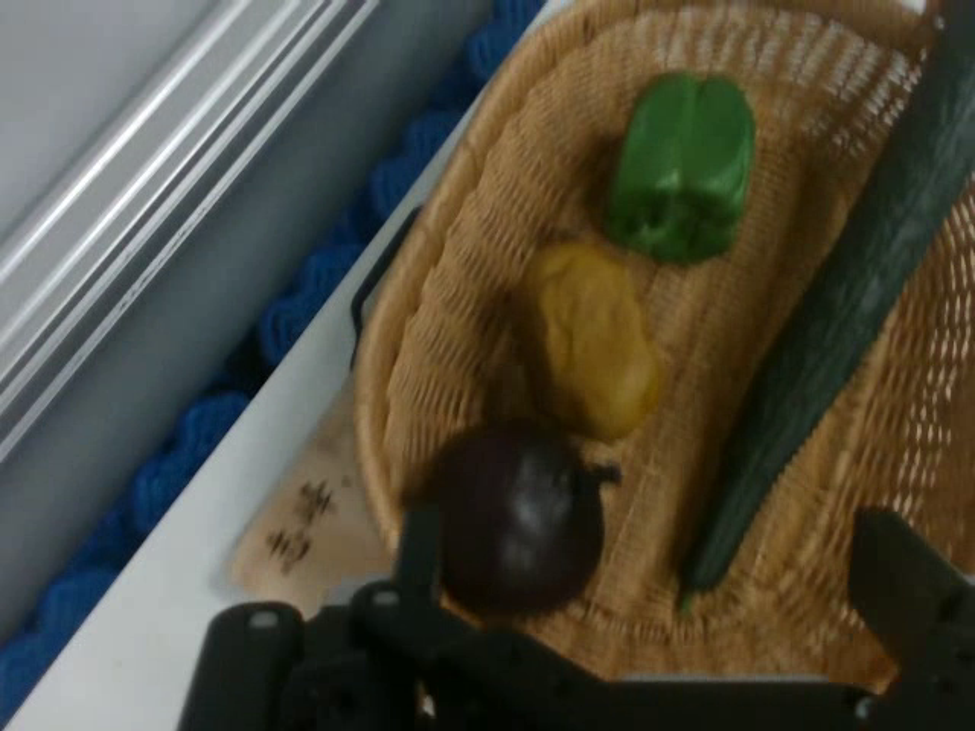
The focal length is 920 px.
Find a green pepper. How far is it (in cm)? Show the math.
Pixel: (678, 189)
Opposite edges: (664, 261), (700, 80)
Apparent size = √((700 - 664)² + (261 - 80)²) = 185 px
Real size ≈ 8.8 cm
Distance from the camera = focal length · real size / apparent size = 920 · 8.8 / 185 = 43.8 cm
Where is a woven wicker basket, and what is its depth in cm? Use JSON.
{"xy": [827, 72], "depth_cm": 48.9}
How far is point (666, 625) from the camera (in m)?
0.404
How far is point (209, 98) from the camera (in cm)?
58.6
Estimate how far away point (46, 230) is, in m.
0.525
